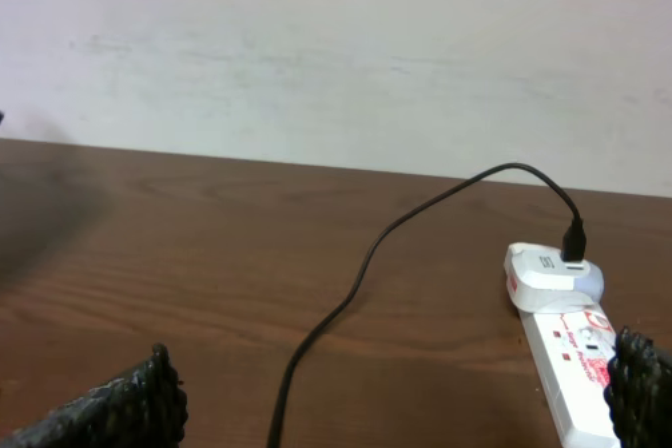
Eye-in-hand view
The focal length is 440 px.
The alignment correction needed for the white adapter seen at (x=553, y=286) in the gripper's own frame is 12.6 cm to the right and 10.2 cm down.
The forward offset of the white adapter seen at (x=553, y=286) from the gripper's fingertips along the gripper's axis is 20.8 cm.
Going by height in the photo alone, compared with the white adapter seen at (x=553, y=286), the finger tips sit lower.
